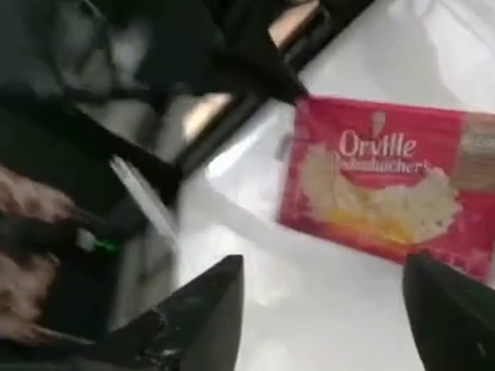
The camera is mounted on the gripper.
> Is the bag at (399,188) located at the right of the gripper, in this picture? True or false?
true
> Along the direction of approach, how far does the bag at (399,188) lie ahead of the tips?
16.5 cm
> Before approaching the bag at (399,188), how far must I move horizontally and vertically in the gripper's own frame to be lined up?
right 6.5 cm and down 3.6 cm
